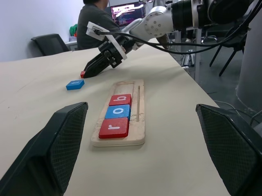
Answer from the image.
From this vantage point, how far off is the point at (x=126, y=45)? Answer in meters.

The point at (x=126, y=45) is at a depth of 0.367m.

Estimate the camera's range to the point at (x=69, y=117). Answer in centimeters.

The camera is separated from the point at (x=69, y=117) by 7.3cm.

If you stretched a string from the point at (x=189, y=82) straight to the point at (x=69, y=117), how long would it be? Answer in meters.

The straight-line distance between the point at (x=189, y=82) and the point at (x=69, y=117) is 0.264m.

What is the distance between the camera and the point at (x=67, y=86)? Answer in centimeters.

Looking through the camera, the point at (x=67, y=86) is about 33.3cm away.

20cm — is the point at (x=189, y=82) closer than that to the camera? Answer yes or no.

No.

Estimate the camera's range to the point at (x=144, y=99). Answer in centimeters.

The range from the camera to the point at (x=144, y=99) is 24.4cm.

